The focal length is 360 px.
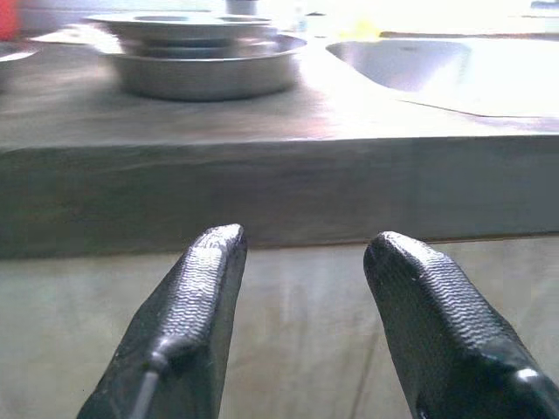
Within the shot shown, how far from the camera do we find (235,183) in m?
0.21

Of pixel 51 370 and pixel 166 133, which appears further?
pixel 51 370

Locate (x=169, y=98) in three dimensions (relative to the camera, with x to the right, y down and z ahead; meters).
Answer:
(-0.083, -0.082, 0.261)

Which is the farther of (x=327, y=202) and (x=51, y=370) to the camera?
(x=51, y=370)

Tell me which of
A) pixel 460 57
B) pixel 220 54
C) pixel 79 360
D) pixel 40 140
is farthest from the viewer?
pixel 460 57

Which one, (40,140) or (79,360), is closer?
(40,140)

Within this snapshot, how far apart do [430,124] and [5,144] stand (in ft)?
0.81

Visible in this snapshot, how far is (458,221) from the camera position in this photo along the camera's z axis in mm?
242

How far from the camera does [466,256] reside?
0.29m

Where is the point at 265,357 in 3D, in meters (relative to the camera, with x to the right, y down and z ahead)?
(-0.015, 0.143, 0.341)

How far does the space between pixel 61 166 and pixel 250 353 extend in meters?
0.23

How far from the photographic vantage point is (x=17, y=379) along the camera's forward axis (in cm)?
32.4

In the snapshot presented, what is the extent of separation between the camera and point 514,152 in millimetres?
216

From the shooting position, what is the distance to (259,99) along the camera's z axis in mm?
268

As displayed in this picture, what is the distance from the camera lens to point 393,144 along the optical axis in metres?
0.21

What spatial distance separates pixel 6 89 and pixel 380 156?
30.0cm

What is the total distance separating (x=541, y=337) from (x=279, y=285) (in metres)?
0.30

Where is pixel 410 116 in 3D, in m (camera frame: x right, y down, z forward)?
(0.088, -0.063, 0.239)

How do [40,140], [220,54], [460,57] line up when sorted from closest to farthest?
[40,140]
[220,54]
[460,57]

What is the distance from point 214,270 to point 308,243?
0.565 feet

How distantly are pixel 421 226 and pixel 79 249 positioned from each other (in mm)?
224

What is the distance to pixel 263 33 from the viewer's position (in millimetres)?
256

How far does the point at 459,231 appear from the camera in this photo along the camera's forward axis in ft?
0.81
